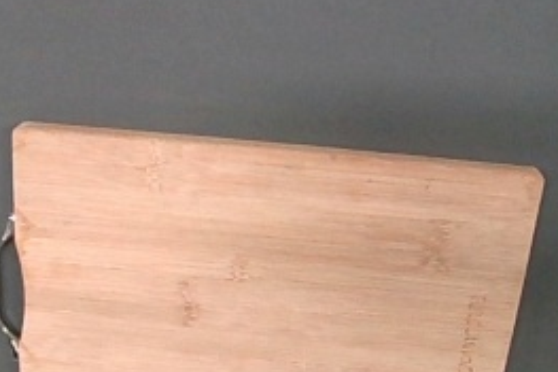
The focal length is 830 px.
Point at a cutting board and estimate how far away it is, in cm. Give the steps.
Position in the image: (242, 305)
Edge pixels: (25, 282), (512, 330)
Apparent span = √((512 − 25)² + (330 − 282)²) = 489 px
True span ≈ 32.4 cm
Depth = focal length × true span ÷ apparent span = 830 × 32.4 ÷ 489 = 55.0 cm
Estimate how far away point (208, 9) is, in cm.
49.5
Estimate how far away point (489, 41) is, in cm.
48.4
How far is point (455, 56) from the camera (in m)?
0.489
